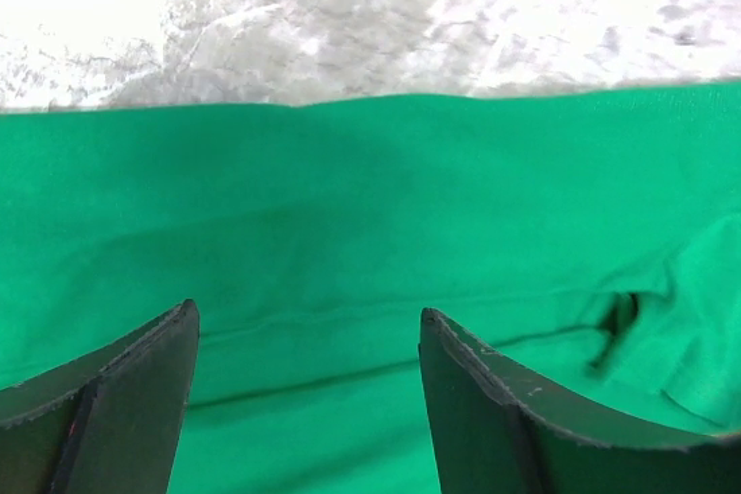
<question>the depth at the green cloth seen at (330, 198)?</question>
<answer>~224 mm.</answer>
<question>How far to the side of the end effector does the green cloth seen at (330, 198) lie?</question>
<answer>Right 6 mm.</answer>
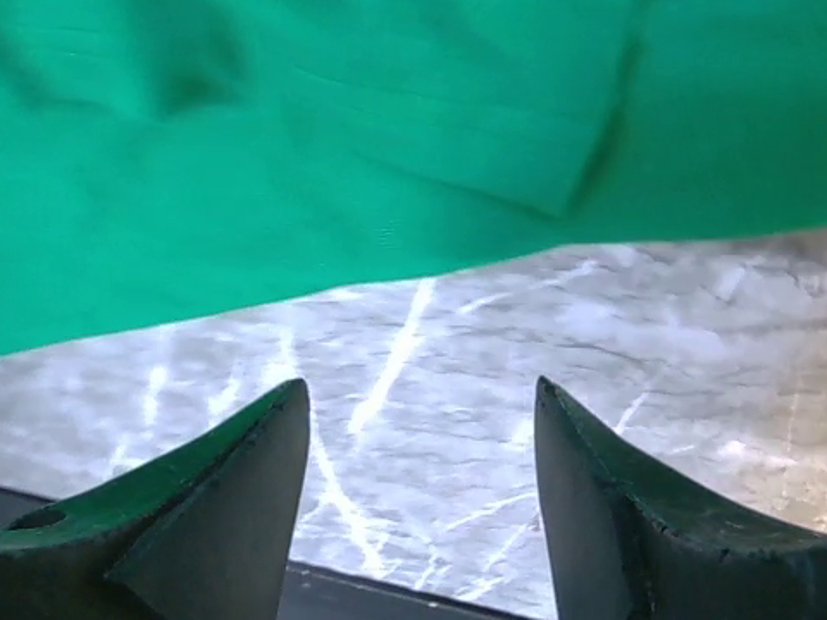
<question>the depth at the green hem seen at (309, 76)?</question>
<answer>~167 mm.</answer>
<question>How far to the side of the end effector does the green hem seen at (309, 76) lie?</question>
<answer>Left 28 mm.</answer>
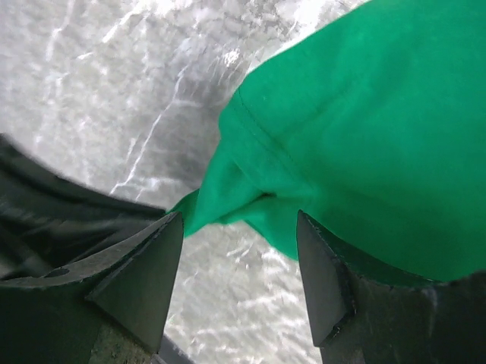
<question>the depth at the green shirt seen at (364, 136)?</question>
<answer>~156 mm.</answer>
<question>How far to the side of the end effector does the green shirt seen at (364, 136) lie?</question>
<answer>Right 65 mm.</answer>
